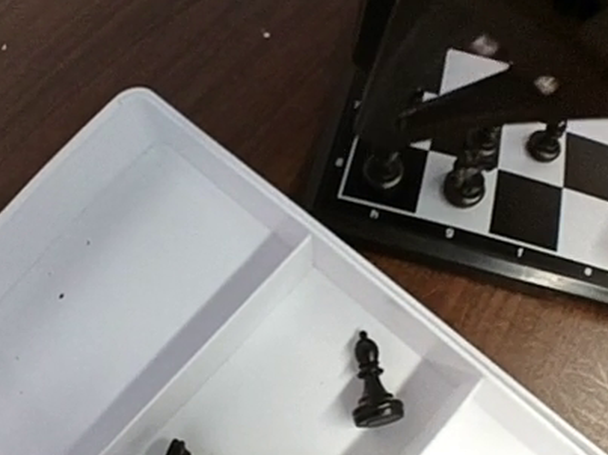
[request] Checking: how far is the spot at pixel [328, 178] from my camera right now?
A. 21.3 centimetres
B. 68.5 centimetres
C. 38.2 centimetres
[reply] A
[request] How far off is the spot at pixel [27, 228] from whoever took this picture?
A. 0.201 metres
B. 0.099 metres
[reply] A
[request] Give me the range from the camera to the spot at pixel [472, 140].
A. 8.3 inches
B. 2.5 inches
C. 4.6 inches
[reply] A
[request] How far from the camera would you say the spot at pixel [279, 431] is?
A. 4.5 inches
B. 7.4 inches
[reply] B
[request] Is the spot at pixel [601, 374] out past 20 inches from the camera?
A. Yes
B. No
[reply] B
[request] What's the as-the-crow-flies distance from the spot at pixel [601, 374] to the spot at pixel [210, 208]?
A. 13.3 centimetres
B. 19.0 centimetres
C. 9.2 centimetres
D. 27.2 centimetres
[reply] B
